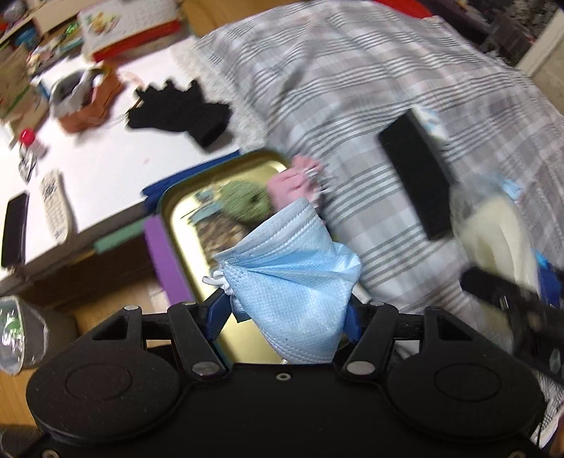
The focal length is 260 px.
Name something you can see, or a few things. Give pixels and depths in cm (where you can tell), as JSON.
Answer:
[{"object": "red-capped bottle", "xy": [30, 141]}, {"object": "brown holder", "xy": [88, 102], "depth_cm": 37.3}, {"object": "phone", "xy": [14, 229]}, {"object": "gold tin tray", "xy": [183, 226], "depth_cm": 34.6}, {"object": "black rectangular box", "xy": [420, 183], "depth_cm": 29.5}, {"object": "light blue face mask", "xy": [293, 278], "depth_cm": 12.7}]

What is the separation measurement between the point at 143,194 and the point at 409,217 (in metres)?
0.386

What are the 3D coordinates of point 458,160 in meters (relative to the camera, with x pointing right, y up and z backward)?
(0.278, 0.111, -0.344)

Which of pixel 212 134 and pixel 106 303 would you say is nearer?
pixel 212 134

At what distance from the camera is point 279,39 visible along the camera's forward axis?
414 millimetres

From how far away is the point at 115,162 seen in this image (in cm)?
38.5

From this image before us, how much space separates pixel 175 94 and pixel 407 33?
1.743 ft

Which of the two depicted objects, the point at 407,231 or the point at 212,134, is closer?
the point at 407,231

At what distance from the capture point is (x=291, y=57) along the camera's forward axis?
374 mm

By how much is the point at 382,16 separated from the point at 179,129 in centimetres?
54.0

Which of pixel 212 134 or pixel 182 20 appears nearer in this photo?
pixel 212 134

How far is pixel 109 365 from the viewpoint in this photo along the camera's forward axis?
0.173ft

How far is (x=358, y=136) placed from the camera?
33.7 centimetres

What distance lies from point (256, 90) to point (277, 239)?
1.172 feet

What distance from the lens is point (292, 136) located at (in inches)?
14.36

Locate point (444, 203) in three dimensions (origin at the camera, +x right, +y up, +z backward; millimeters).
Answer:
(191, 31, -271)

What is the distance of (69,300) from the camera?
52.4 centimetres

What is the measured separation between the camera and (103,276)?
563 mm
